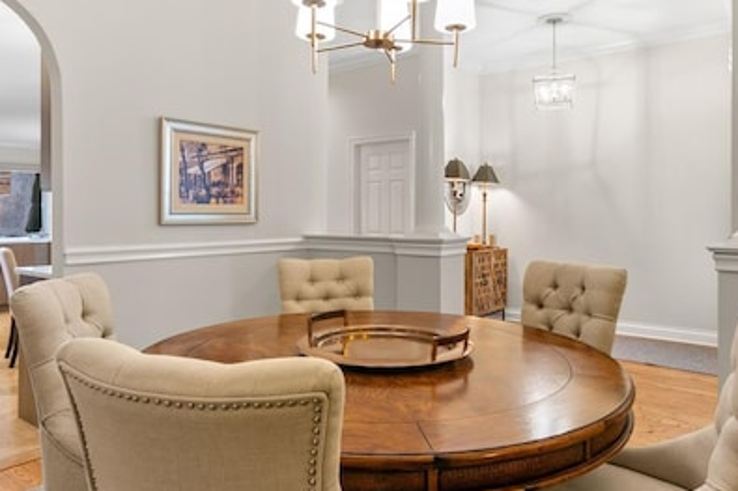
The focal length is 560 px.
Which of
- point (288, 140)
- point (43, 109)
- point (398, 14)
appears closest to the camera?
point (398, 14)

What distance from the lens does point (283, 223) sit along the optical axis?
13.5 ft

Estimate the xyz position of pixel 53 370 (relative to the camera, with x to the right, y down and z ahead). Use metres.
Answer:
(-0.89, 0.35, 1.62)

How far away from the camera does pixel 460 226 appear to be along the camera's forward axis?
20.9ft

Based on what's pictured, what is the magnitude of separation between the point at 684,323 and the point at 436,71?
3.46 m

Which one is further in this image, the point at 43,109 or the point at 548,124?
the point at 548,124

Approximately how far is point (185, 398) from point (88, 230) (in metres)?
2.52

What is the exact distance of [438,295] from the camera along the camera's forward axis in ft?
12.0

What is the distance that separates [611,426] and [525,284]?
123 cm

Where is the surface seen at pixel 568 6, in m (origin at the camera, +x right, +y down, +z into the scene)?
(1.66, -1.99, 4.57)

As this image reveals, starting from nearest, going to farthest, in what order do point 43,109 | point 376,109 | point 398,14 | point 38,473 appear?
point 398,14, point 38,473, point 43,109, point 376,109

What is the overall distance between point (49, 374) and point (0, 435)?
2005 millimetres

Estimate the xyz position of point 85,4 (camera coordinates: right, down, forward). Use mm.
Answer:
(-1485, -1264, 2900)

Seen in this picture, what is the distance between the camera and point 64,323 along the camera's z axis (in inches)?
67.8

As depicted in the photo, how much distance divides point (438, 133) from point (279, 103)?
1.16 m

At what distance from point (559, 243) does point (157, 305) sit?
425cm

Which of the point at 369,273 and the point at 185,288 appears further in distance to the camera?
the point at 185,288

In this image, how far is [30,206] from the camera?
9.53 m

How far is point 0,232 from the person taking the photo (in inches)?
369

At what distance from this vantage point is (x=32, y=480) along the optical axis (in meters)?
2.64

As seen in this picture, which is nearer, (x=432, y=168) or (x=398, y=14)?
(x=398, y=14)

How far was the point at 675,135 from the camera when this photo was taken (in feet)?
17.1

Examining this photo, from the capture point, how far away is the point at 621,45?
5.45 m
